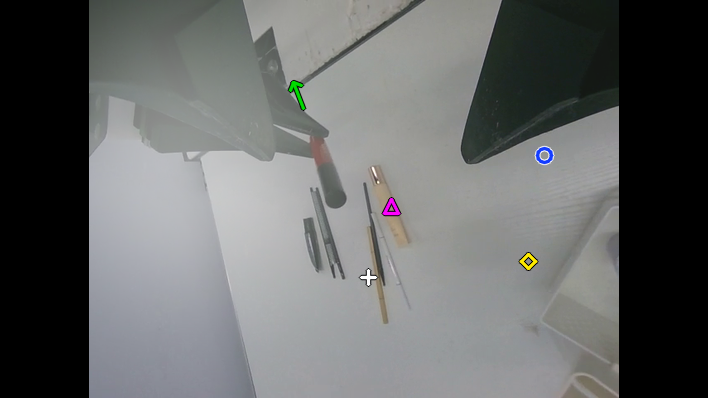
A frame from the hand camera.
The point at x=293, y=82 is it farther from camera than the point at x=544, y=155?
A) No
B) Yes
B
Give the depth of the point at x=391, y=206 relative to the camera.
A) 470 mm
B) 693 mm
A
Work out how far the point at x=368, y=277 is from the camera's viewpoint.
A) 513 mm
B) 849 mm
A
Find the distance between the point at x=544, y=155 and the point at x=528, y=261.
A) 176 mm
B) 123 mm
B
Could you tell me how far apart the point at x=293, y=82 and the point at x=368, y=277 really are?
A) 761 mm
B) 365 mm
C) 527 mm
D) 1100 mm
B
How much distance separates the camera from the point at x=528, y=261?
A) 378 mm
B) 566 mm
A
